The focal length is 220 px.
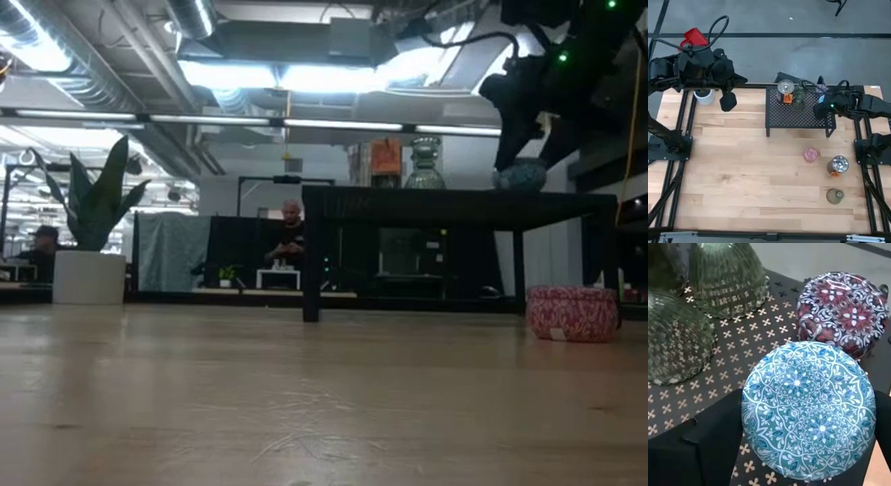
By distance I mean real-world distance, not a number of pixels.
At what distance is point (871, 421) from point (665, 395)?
0.475 ft

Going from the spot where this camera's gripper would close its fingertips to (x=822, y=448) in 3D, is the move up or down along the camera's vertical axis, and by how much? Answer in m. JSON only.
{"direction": "down", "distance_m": 0.018}

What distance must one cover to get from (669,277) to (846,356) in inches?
6.43

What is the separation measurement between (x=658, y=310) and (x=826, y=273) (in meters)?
0.11

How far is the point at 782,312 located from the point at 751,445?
12.5cm

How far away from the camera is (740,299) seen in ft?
0.59

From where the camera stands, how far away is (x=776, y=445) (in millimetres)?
94

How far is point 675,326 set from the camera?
0.485 feet

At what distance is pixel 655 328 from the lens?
140mm

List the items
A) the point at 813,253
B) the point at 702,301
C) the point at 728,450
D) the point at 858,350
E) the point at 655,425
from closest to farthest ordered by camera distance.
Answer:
the point at 728,450 → the point at 858,350 → the point at 655,425 → the point at 702,301 → the point at 813,253

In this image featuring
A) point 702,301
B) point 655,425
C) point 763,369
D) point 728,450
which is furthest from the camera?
point 702,301

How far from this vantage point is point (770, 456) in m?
0.09

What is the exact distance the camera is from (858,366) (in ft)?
0.33

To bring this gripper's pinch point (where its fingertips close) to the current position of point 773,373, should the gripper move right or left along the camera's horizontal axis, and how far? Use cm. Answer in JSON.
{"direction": "left", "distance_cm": 1.8}

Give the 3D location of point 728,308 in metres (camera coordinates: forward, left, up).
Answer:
(0.184, 0.033, 0.046)

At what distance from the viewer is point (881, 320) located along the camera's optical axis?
0.14 metres

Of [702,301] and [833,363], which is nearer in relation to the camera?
[833,363]

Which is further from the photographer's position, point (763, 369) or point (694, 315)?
point (694, 315)

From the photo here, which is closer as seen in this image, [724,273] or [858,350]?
[858,350]

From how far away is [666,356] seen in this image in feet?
0.51

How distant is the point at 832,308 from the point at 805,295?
2.1 cm

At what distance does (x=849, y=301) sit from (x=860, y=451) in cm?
9.5

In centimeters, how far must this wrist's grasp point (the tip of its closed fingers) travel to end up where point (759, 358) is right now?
7.7

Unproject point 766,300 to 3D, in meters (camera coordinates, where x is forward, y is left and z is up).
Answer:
(0.196, 0.002, 0.058)

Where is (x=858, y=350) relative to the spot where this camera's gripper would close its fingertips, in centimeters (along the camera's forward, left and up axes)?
(2.6, -3.6, 2.7)

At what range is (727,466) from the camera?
0.271 feet

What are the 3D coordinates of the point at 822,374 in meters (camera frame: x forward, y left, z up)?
(0.100, -0.025, -0.004)
